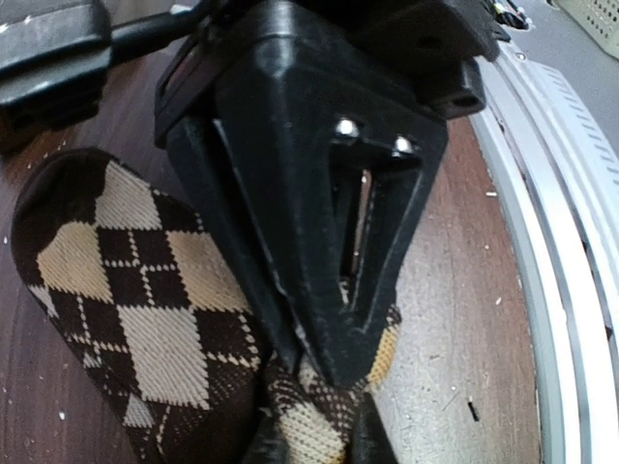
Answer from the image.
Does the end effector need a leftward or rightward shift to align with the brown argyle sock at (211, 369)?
left

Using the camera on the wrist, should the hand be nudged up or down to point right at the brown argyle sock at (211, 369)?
up

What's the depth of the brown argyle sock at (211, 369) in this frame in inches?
3.6 inches

